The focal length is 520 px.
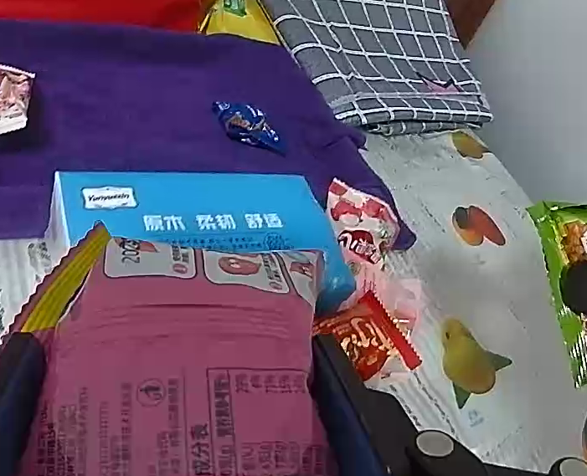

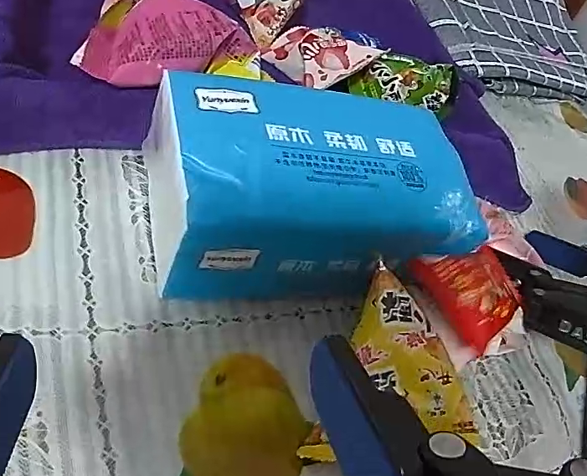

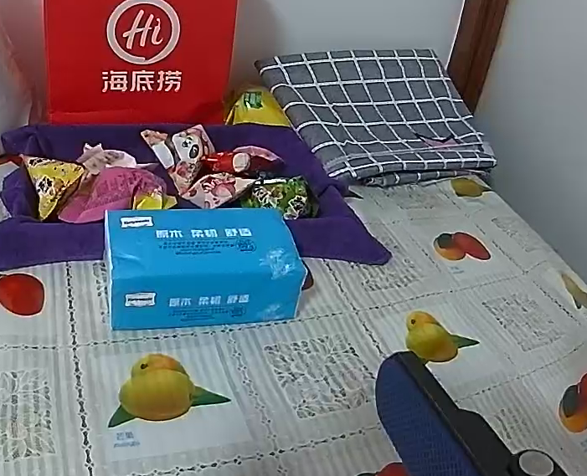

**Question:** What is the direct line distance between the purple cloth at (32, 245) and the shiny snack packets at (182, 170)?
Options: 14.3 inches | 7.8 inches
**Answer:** 7.8 inches

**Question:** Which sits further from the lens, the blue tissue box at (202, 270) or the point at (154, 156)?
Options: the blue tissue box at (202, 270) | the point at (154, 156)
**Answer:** the point at (154, 156)

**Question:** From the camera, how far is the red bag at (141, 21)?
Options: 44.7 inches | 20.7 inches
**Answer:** 20.7 inches

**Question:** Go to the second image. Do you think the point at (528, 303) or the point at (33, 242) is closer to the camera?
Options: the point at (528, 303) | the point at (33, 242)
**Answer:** the point at (33, 242)

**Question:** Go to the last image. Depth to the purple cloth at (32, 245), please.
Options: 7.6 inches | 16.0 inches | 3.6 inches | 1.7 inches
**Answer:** 16.0 inches

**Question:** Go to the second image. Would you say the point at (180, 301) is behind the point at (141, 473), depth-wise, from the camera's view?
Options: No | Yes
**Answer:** Yes

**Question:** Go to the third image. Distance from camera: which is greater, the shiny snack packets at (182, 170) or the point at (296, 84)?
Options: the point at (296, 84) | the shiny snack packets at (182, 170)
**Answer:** the point at (296, 84)

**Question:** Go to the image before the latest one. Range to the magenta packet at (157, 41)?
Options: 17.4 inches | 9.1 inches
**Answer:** 9.1 inches

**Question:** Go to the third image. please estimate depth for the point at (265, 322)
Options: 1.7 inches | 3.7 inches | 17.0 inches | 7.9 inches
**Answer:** 17.0 inches

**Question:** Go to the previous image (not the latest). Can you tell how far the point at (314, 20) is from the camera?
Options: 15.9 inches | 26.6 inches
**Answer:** 15.9 inches

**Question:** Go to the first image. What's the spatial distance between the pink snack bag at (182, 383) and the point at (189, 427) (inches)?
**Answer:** 0.4 inches.

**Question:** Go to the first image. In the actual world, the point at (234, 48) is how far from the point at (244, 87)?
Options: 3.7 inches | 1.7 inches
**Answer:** 1.7 inches

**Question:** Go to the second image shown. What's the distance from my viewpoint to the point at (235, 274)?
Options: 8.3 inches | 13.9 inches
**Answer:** 8.3 inches

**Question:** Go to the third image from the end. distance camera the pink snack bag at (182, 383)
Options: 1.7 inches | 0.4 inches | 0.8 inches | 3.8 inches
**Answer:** 3.8 inches

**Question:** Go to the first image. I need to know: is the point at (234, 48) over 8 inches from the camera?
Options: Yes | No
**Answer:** Yes

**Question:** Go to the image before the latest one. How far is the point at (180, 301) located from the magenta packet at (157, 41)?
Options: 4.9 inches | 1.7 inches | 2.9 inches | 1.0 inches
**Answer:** 4.9 inches

